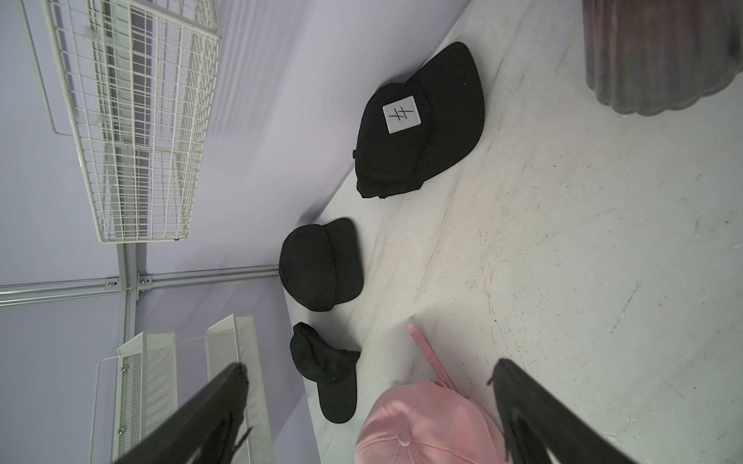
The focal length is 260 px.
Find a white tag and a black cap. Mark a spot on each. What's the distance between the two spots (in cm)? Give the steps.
White tag: at (401, 111), depth ≈ 40.5 cm
Black cap: at (416, 136), depth ≈ 39.6 cm
Gap across the image ≈ 4.4 cm
Depth gap = 40.5 - 39.6 = 0.9 cm
Straight-line distance = √(gap across the image² + depth gap²) = √(4.4² + 0.9²) = 4.5 cm
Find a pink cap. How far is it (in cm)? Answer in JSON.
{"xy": [424, 424], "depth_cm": 32.1}
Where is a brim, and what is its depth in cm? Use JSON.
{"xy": [447, 78], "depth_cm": 37.8}
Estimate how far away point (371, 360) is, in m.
0.539
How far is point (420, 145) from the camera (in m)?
0.396
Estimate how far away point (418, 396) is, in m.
0.353
